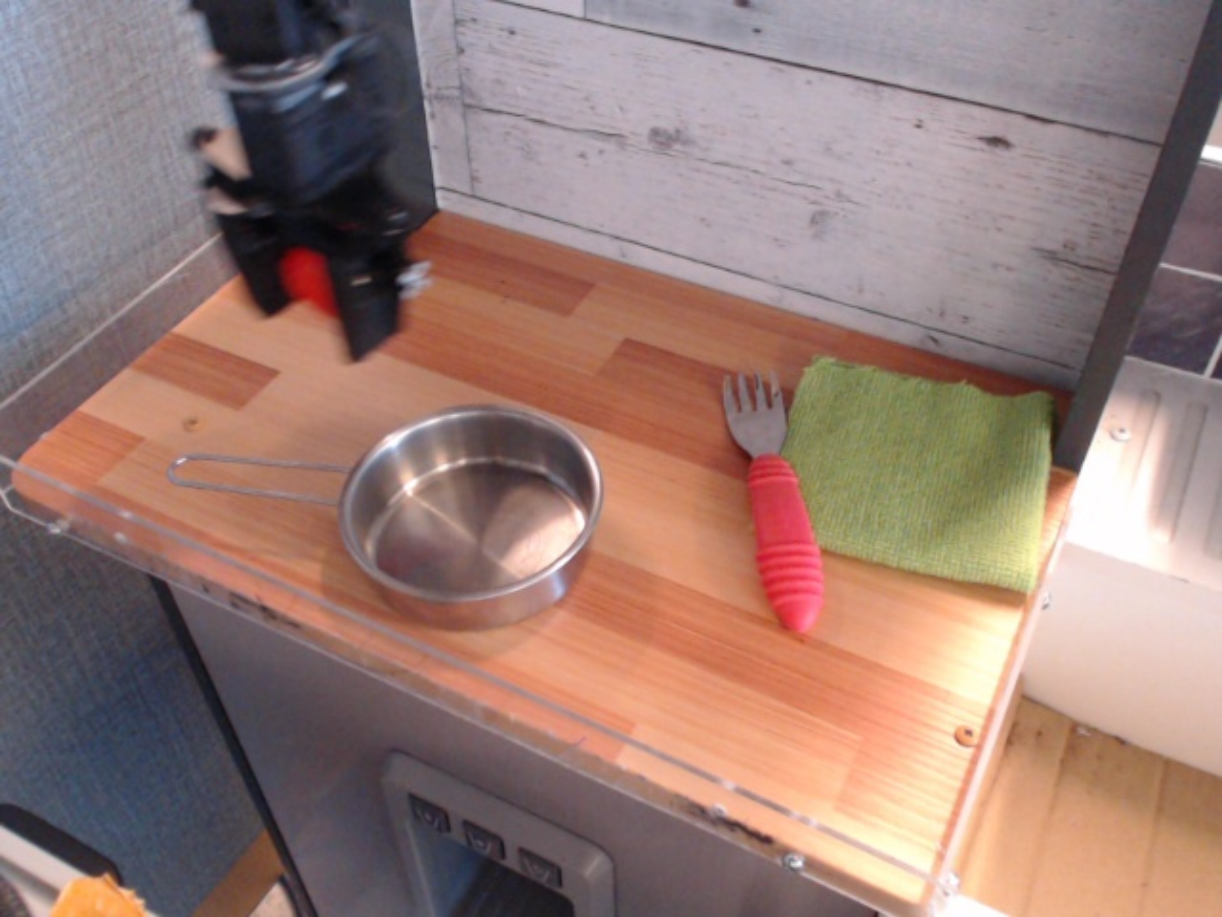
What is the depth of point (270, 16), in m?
0.348
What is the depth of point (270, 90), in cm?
35.7
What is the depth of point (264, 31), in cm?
35.2
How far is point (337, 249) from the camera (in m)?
0.407
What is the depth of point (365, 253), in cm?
39.6
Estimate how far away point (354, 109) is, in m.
0.390
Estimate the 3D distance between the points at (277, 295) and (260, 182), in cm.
6.1
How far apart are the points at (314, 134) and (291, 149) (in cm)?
0.9
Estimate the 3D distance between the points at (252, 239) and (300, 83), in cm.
8.4
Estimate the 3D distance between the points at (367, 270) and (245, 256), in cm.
6.2
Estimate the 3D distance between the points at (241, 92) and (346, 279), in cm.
6.9
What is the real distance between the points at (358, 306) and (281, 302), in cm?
6.4
